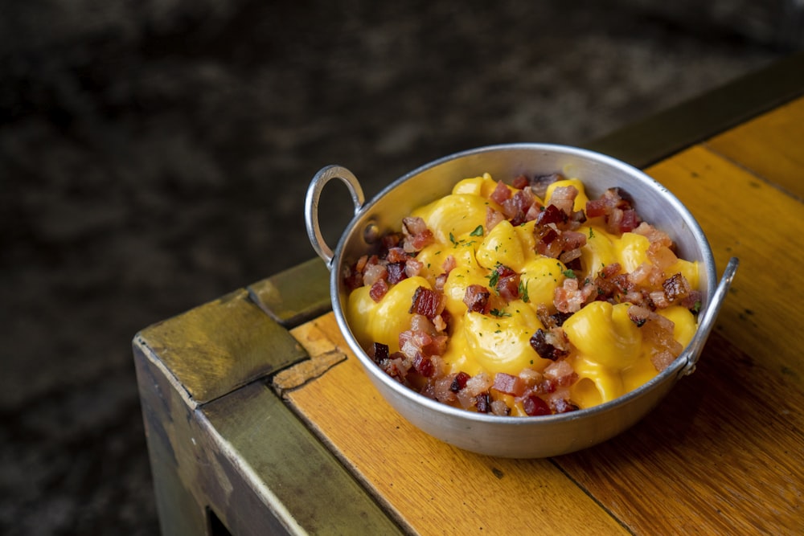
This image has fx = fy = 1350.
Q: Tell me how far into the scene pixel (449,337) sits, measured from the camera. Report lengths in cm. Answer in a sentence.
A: The distance from the camera to pixel (449,337) comes out to 53.5cm.
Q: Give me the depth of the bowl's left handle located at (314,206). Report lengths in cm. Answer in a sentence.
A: Seen from the camera, the bowl's left handle located at (314,206) lies at a depth of 54.5cm.
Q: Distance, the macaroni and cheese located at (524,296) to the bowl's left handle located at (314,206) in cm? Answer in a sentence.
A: The segment joining the macaroni and cheese located at (524,296) and the bowl's left handle located at (314,206) has a length of 9.2cm.
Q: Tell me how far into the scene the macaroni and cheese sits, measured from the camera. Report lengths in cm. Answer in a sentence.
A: Seen from the camera, the macaroni and cheese lies at a depth of 53.2cm.
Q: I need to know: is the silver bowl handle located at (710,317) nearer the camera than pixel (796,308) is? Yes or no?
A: yes
